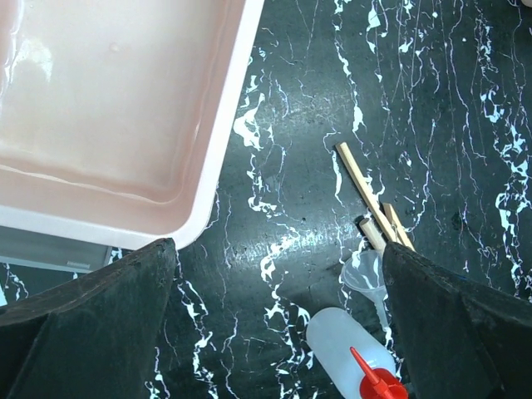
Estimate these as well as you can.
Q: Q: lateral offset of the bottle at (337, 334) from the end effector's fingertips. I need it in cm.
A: 5.8 centimeters to the right
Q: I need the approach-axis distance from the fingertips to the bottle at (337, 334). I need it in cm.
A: 4.9 centimeters
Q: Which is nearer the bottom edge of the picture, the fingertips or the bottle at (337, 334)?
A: the bottle at (337, 334)
